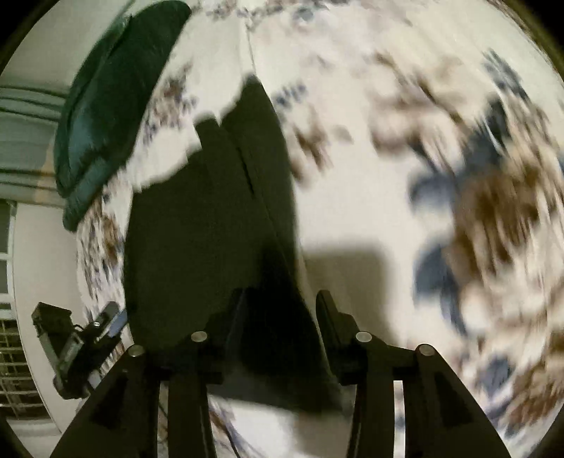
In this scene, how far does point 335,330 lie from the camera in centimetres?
8.1

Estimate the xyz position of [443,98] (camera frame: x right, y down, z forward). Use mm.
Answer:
(141, -125, 120)

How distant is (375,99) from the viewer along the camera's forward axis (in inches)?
5.98

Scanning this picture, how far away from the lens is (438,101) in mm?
123

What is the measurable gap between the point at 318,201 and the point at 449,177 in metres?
0.11

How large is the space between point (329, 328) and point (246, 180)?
0.17 metres

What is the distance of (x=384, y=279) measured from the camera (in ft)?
0.49

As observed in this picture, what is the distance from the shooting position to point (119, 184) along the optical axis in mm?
438

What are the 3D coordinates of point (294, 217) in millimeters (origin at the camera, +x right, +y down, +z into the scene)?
(10, -19, 189)

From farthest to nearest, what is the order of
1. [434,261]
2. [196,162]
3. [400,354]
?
1. [196,162]
2. [434,261]
3. [400,354]

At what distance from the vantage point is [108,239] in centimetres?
45.7

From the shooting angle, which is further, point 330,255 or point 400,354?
point 330,255

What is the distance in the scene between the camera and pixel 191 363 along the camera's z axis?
6.2cm

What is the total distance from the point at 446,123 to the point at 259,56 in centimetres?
26.5

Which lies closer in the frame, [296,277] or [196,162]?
[296,277]

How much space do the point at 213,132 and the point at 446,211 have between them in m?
0.27

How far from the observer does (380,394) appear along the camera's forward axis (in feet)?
0.16

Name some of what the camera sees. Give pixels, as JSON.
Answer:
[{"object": "cushion", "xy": [116, 105]}]
